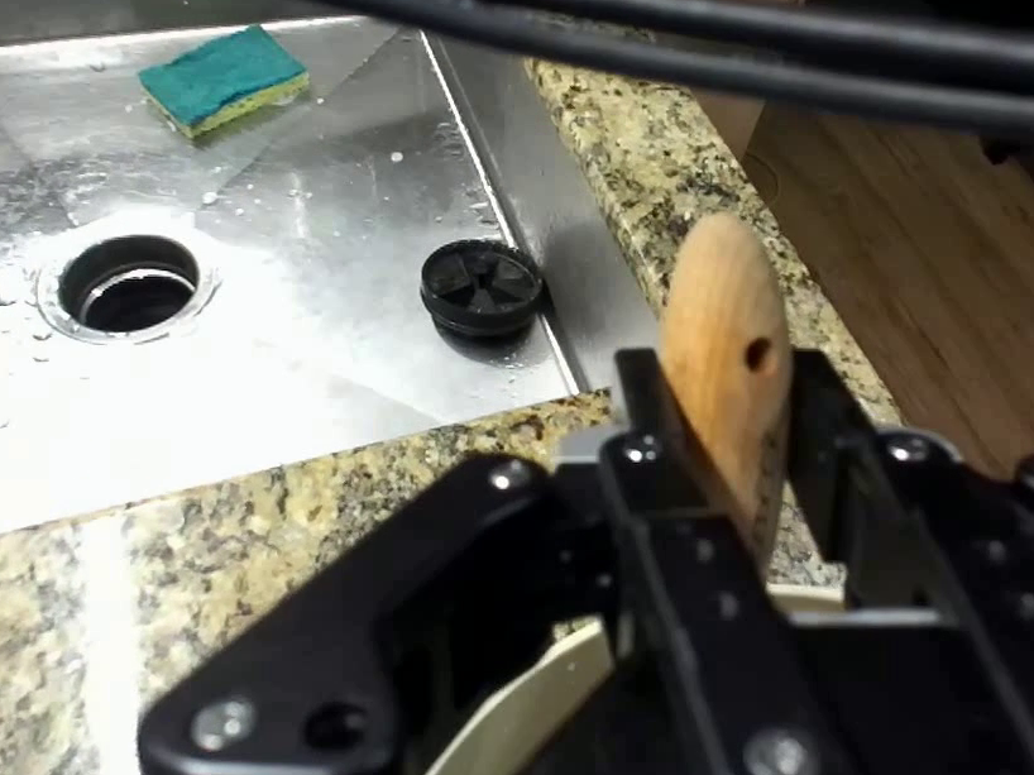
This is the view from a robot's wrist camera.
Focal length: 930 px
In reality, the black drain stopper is 0.084 meters wide.
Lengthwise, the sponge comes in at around 0.113 meters.
